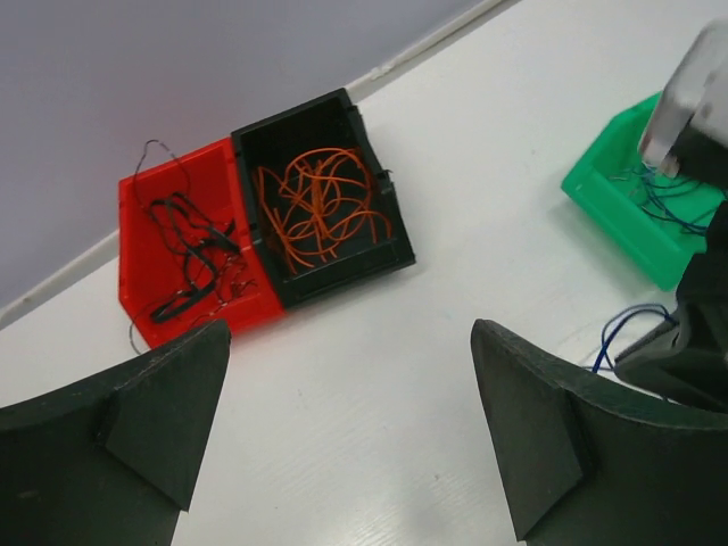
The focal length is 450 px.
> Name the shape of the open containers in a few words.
Rectangular, box-like
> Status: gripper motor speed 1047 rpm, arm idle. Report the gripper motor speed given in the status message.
The gripper motor speed is 1047 rpm.
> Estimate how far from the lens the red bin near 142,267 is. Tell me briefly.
39.2 cm from the camera.
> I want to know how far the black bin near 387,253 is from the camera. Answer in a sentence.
I'd estimate 36.8 cm.
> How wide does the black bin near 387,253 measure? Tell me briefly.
Best guess: 11.8 cm.
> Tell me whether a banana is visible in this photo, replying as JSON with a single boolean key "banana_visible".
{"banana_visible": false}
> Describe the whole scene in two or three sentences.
A white surface holds open red, black and green bins containing cables or cords. The black bin has a tangle of orange cord, while the red and green bins hold darker cables. Dark gripper fingers reach in from the bottom of the view, and a blue cable is near the right side.
